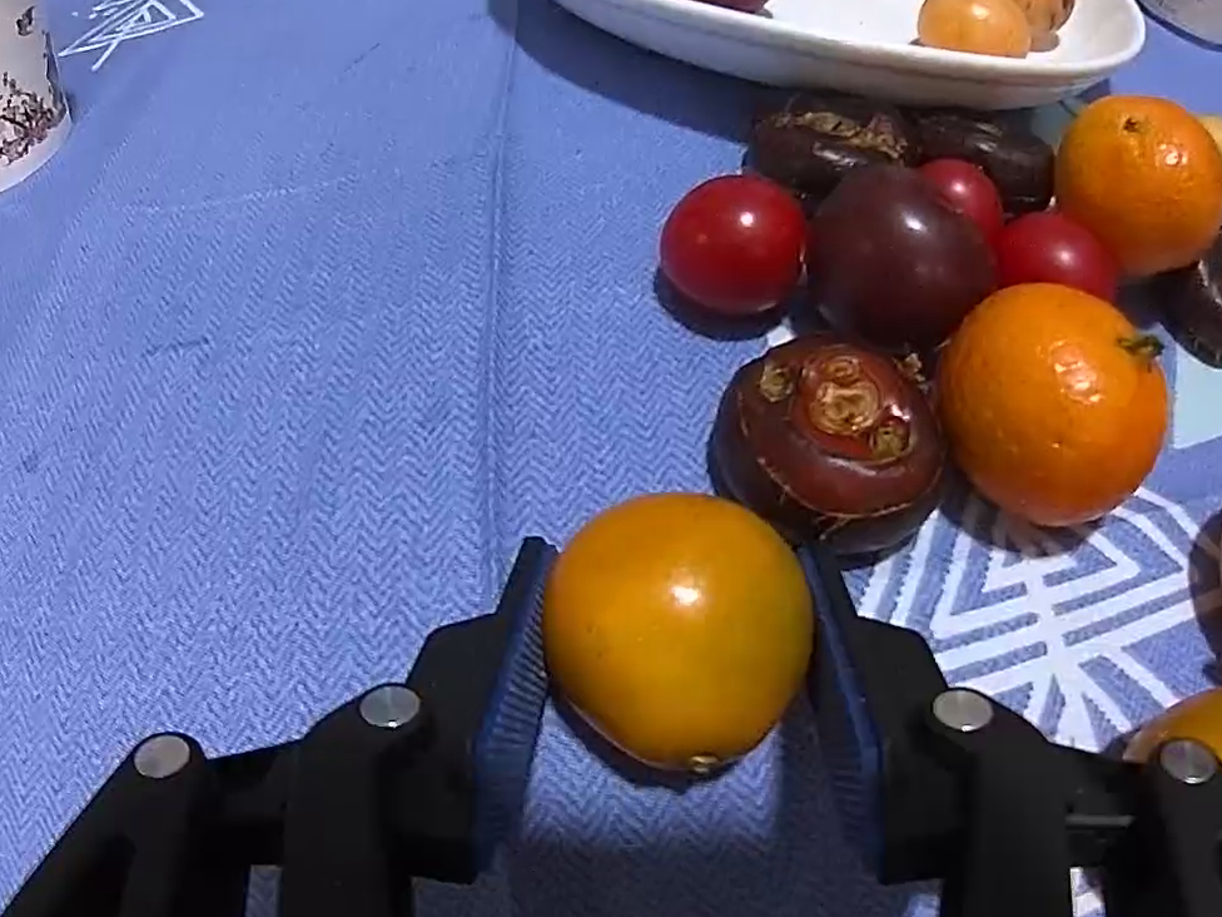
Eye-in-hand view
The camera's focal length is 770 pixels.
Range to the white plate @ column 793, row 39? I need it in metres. Close to 0.179 metres.
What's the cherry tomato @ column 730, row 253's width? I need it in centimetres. Probably around 2.9 centimetres.
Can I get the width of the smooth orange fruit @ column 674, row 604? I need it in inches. roughly 1.4 inches
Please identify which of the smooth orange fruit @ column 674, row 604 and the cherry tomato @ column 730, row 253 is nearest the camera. Going with the smooth orange fruit.
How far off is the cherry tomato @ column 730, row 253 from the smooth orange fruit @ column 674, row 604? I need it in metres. Roughly 0.080 metres in a straight line.
